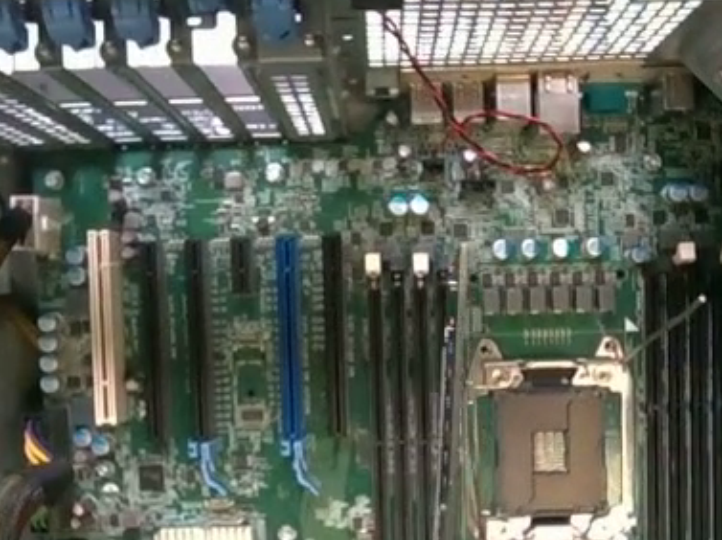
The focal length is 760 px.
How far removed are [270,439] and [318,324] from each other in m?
0.06

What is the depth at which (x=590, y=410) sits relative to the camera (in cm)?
33.8

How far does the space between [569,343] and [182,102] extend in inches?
7.68

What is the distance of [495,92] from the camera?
32.3 centimetres

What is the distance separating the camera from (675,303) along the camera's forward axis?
0.34m

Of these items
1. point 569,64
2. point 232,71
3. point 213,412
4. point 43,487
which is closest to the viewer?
point 232,71

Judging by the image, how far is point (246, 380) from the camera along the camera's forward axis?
0.34 m

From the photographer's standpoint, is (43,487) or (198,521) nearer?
(43,487)

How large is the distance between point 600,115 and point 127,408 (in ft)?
0.83

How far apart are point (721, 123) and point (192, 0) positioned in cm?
24.1

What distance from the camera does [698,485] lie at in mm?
333

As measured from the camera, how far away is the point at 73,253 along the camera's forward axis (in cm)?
34.3

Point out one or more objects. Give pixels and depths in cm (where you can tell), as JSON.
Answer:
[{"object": "ram", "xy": [447, 445]}, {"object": "CPU socket", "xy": [550, 445], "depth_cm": 33.8}]

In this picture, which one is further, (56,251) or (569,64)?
(56,251)

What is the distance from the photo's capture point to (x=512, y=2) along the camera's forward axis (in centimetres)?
25.1

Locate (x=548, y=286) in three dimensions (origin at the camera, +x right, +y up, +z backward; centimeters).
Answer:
(8.5, -0.8, -34.0)

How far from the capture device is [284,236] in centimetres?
33.9

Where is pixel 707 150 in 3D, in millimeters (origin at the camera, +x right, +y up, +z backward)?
(158, 54, -344)
